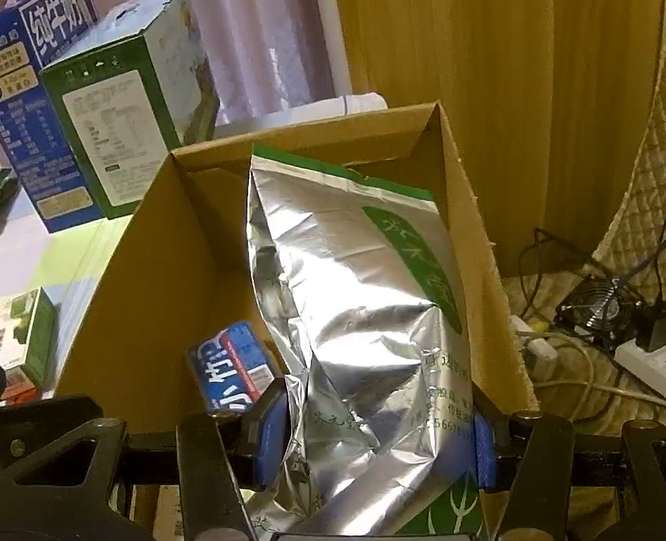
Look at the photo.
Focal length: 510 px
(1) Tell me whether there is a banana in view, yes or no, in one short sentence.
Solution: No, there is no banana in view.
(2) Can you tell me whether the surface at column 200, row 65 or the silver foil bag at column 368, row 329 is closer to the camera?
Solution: The silver foil bag at column 368, row 329.
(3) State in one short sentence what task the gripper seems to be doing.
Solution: The gripper seems to be moving a shiny packet into or out of a box.
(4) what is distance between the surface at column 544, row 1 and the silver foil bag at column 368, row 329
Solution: Just about 685 millimeters.
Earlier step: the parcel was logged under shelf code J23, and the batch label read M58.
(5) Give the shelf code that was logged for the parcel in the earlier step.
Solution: Shelf code J23
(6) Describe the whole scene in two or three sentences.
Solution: A black gripper holds a shiny silver bag with green printing over an open cardboard box, which also has a small blue packet inside. Cartons stand on a light-coloured surface to the left. On the right are a wooden panel, a small black fan and a tangle of cables.
